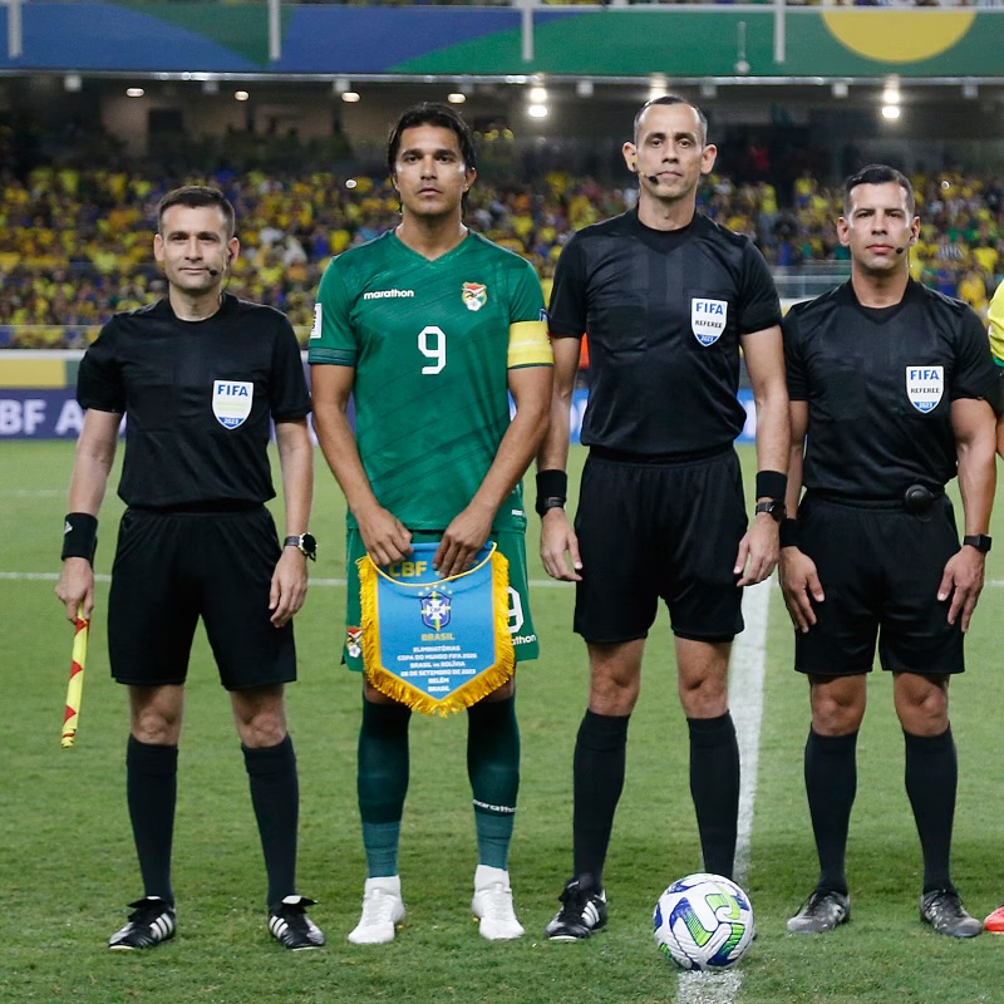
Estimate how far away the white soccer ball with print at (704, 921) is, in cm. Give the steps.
Edges: (653, 922), (754, 922)
Real span ≈ 24.4 cm
Span in the image = 754 − 653 = 101 px
Focal length ≈ 3690 px
Distance = focal length × real span / span in the image = 3690 × 24.4 / 101 = 891.4 cm
